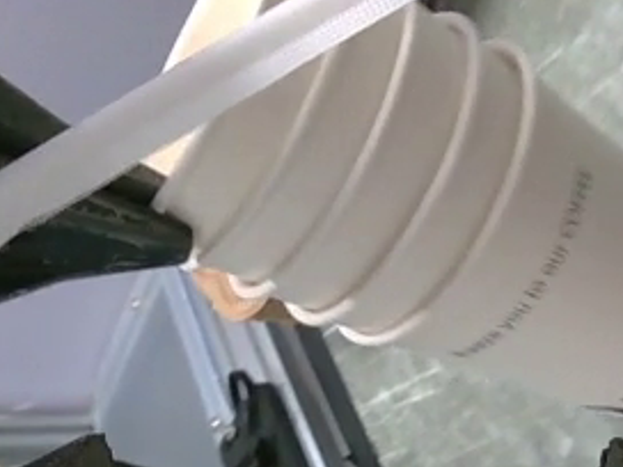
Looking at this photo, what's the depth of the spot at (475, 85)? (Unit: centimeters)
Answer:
It's about 21cm away.
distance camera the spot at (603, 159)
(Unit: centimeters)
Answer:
Somewhere near 22cm.
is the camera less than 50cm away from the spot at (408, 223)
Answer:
yes
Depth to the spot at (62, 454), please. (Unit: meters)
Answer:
0.13m or so.
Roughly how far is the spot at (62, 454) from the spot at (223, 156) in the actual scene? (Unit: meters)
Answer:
Somewhere around 0.08m.
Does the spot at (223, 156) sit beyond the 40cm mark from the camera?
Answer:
no
